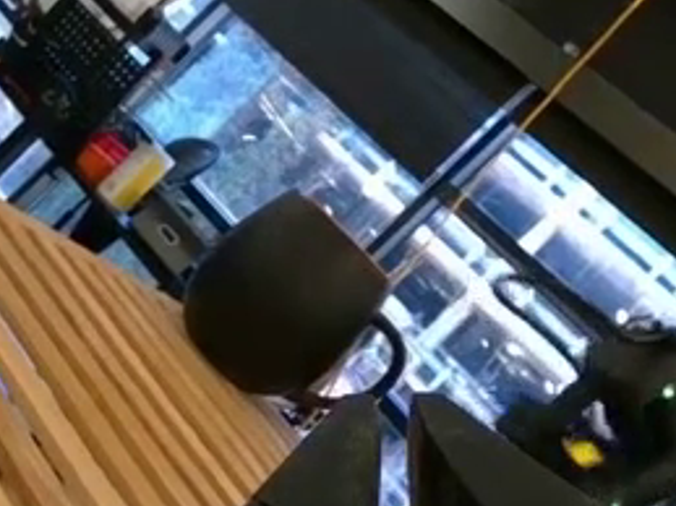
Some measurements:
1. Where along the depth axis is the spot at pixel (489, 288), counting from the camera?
326.7 cm
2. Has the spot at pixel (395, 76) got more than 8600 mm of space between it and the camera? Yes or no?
No
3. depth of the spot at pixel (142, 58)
239.5 cm
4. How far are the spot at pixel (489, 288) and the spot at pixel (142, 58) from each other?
158.7 cm
